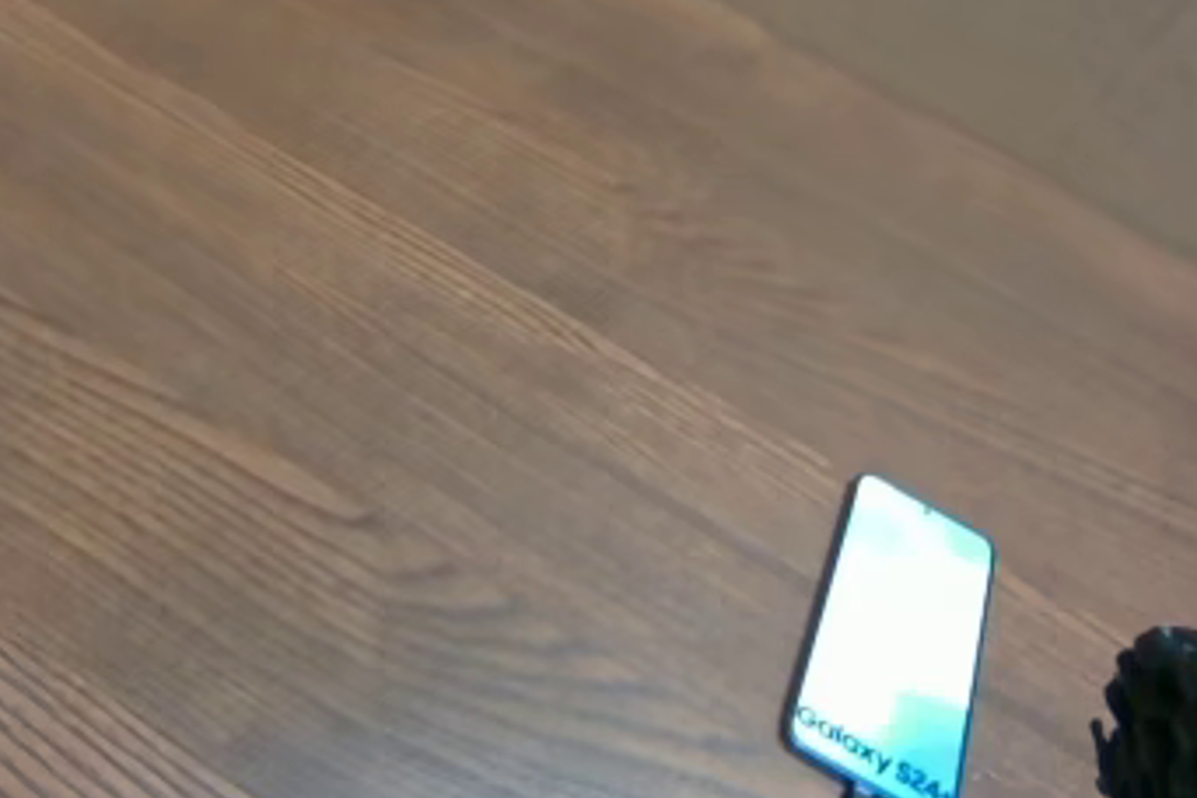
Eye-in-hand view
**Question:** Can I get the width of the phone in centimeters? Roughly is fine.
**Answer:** 8 cm

